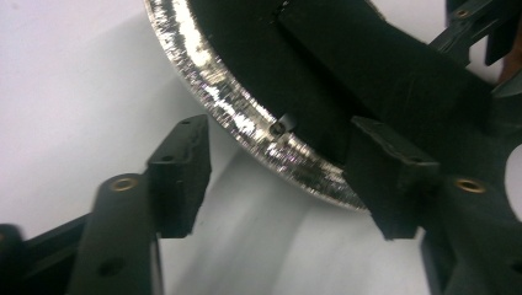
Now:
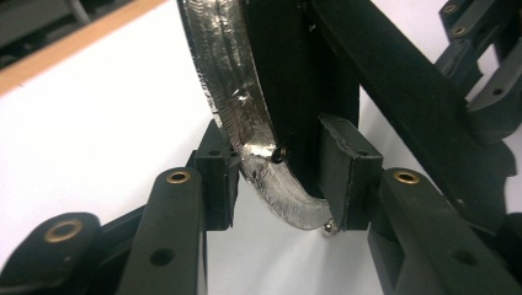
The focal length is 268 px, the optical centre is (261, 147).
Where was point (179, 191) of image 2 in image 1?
on the gripper
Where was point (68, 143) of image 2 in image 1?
out of view
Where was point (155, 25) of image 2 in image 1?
out of view
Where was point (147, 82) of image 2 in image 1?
out of view
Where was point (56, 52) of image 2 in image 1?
out of view
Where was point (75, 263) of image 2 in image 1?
on the gripper
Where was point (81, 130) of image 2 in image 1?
out of view
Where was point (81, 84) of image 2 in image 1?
out of view
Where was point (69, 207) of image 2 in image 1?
out of view
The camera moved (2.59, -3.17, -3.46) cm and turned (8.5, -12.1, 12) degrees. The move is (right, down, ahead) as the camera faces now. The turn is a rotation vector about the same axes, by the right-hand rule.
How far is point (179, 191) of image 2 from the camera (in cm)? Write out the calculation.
Same point in image 1: it moves with the camera, so can't triangulate
Estimated depth ~ 7.1 cm
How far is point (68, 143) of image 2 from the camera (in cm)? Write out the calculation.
Same point in image 1: out of view, so can't triangulate
Estimated depth ~ 22.1 cm
